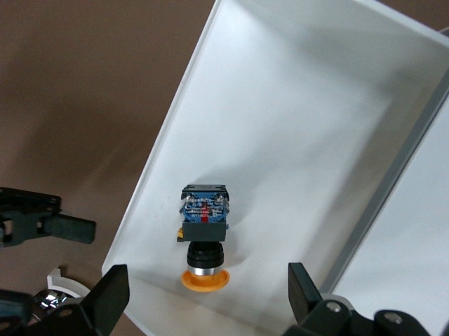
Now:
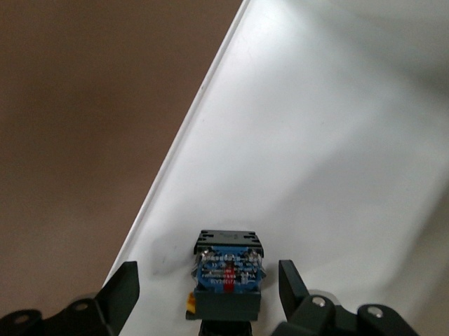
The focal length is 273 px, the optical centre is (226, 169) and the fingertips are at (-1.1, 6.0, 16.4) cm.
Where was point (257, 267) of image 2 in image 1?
[223, 206]
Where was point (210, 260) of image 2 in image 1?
[191, 202]
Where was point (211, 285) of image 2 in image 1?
[192, 218]
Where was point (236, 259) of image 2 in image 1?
[209, 200]
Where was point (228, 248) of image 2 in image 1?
[203, 194]
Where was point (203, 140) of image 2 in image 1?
[186, 119]
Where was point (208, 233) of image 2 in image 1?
[191, 186]
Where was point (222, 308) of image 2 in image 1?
[200, 233]
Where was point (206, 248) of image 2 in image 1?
[188, 194]
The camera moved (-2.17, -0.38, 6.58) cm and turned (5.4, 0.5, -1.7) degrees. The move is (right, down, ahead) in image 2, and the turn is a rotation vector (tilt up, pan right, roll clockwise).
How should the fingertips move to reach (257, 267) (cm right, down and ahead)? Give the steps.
In image 1: (223, 206)
Lens distortion: small
Without the rotation = (223, 206) rotated by (-5.4, -0.5, 1.7) degrees = (219, 232)
Parallax in x = 219 - 257 = -38 px
Pixels from centre = 219 - 226 = -7 px
Depth = (focal length × move right - pixels from centre × move ahead) / parallax = (273 × (-2.17) - (-7) × 6.58) / (-38) = (-592.41 - (-46.06)) / (-38) = -546.35 / (-38) = 14.4 cm
Right of the camera = (x - centre x) × depth / focal length = (257 - 226) × 14.4 / 273 = 1.6 cm
Down from the camera = (y - centre y) × depth / focal length = (267 - 169) × 14.4 / 273 = 5.2 cm
From the fingertips = (right, down, depth) - fingertips = (1.6, 5.2, 14.4) - (-1.1, 6.0, 16.4) = (2.7, -0.8, -2.0) cm
Between the fingers? maybe
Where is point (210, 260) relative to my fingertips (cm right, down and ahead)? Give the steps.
In image 1: (191, 202)
Lens distortion: small
Without the rotation = (191, 202) rotated by (-5.4, -0.5, 1.7) degrees = (187, 227)
Parallax in y = 227 - 260 = -33 px
Pixels from centre = 227 - 169 = 58 px
Depth = (focal length × move down - pixels from centre × move ahead) / parallax = (273 × (-0.38) - 58 × 6.58) / (-33) = (-103.74 - 381.64) / (-33) = -485.38 / (-33) = 14.7 cm
Right of the camera = (x - centre x) × depth / focal length = (210 - 226) × 14.7 / 273 = -0.9 cm
Down from the camera = (y - centre y) × depth / focal length = (260 - 169) × 14.7 / 273 = 4.9 cm
From the fingertips = (right, down, depth) - fingertips = (-0.9, 4.9, 14.7) - (-1.1, 6.0, 16.4) = (0.2, -1.1, -1.7) cm
Between the fingers? maybe
